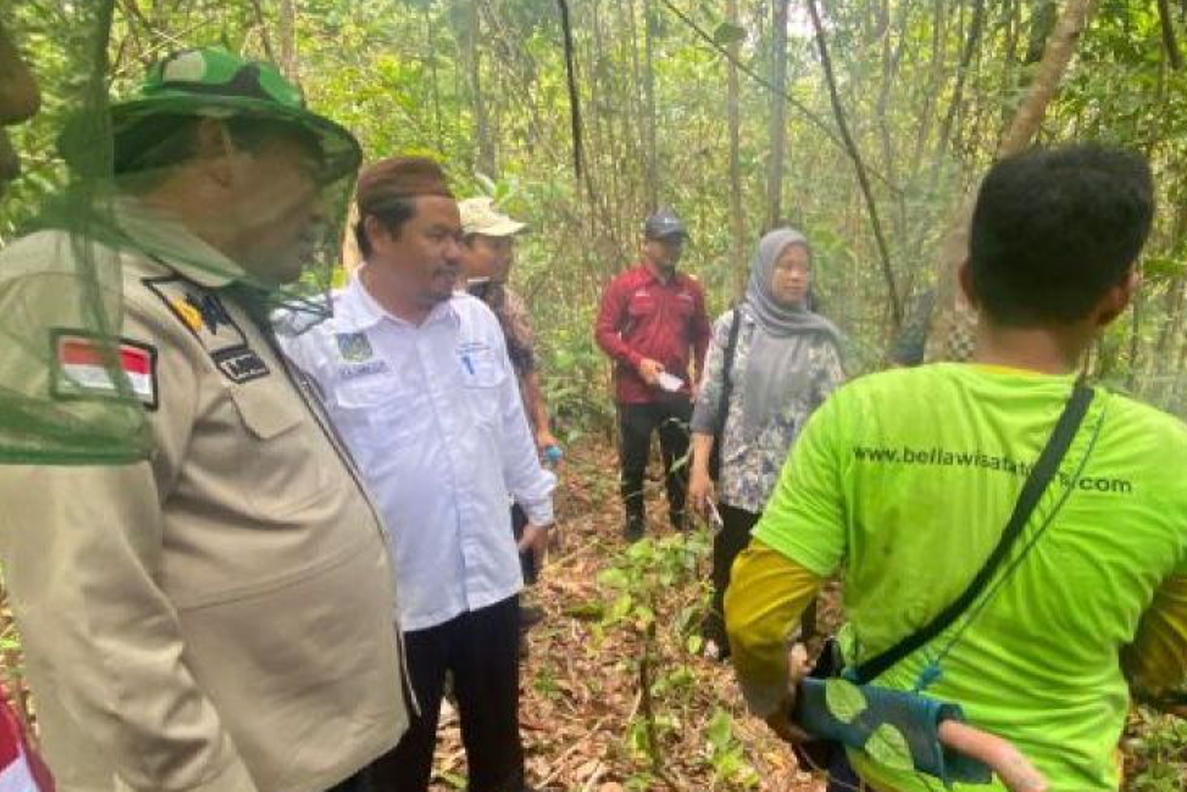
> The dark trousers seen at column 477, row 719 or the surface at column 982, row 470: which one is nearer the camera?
surface at column 982, row 470
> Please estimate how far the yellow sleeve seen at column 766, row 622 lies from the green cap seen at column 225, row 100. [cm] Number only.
92.7
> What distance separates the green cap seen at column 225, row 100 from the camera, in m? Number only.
1.275
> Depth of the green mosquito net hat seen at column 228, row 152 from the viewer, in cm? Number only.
134.1
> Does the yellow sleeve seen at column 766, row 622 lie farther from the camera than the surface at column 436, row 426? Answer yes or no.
No.
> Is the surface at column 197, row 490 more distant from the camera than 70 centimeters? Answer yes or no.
Yes.
